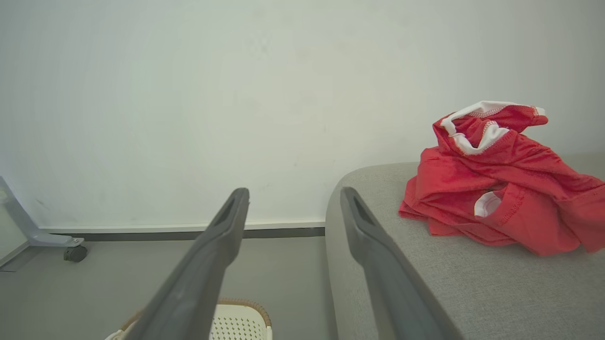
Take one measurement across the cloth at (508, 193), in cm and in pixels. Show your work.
Physical size ≈ 17.8 cm
Edges: (498, 246), (525, 105)
Size in the image = √((525 - 498)² + (246 - 105)²) = 144 px
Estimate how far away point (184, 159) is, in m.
0.682
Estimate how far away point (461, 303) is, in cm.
23.5
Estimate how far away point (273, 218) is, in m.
0.772
